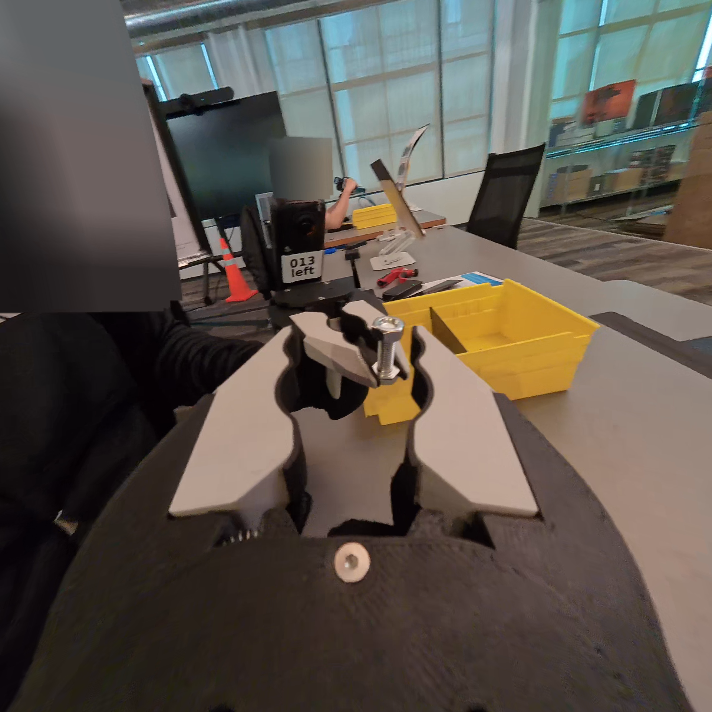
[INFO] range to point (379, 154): 4.55 m
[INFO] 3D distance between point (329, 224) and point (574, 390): 1.95 m
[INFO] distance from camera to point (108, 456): 0.25 m
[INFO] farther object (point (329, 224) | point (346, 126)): point (346, 126)
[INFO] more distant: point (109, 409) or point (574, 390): point (574, 390)
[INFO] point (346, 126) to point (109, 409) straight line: 5.30 m
